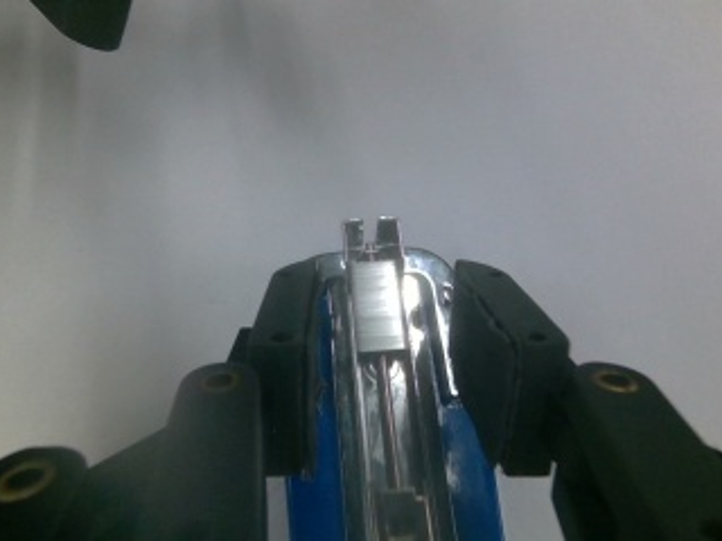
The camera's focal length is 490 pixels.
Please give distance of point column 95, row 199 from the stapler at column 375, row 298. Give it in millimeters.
Approx. 122 mm
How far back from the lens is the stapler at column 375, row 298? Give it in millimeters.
Approx. 126 mm
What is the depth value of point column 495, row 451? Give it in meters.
Approx. 0.079 m
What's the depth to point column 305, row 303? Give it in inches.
Approx. 3.3 in
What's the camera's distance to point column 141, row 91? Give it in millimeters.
Approx. 205 mm
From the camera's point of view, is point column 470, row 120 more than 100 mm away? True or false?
True
